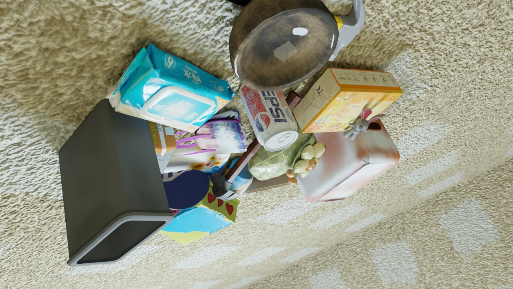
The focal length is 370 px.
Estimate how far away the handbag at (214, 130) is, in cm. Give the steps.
Edges: (172, 153), (246, 148)
True size parallel to the image plane ~ 15.9 cm
Size in the image = sqrt((246 - 172)**2 + (153 - 148)**2) = 74 px
Distance from the camera = focal length * true size / size in the image = 370 * 15.9 / 74 = 79.5 cm
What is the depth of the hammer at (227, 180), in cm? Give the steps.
Edges: (300, 97), (212, 192)
True size parallel to the image plane ~ 28.8 cm
Size in the image = sqrt((300 - 212)**2 + (192 - 97)**2) = 129 px
Distance from the camera = focal length * true size / size in the image = 370 * 28.8 / 129 = 82.6 cm
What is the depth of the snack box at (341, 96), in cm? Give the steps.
Edges: (296, 120), (394, 77)
True size parallel to the image plane ~ 23.7 cm
Size in the image = sqrt((394 - 296)**2 + (120 - 77)**2) = 107 px
Distance from the camera = focal length * true size / size in the image = 370 * 23.7 / 107 = 82.0 cm
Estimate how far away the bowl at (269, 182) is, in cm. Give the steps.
Edges: (245, 191), (289, 184)
True size parallel to the image plane ~ 12.6 cm
Size in the image = sqrt((289 - 245)**2 + (191 - 184)**2) = 45 px
Distance from the camera = focal length * true size / size in the image = 370 * 12.6 / 45 = 103.6 cm
